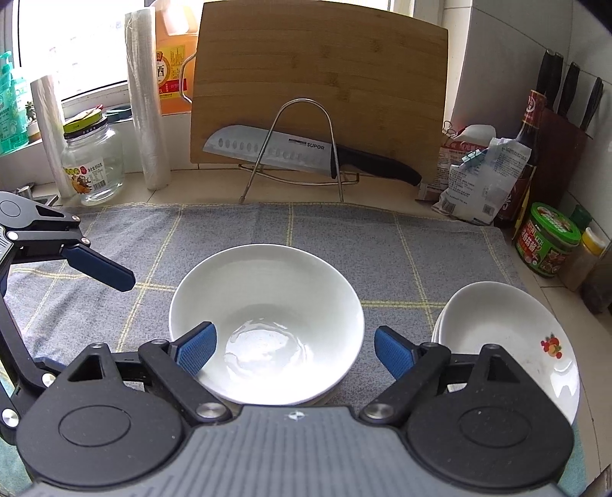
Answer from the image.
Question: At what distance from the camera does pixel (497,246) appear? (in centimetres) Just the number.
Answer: 34.9

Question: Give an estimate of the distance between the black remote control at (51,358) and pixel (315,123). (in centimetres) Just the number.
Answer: Not in frame

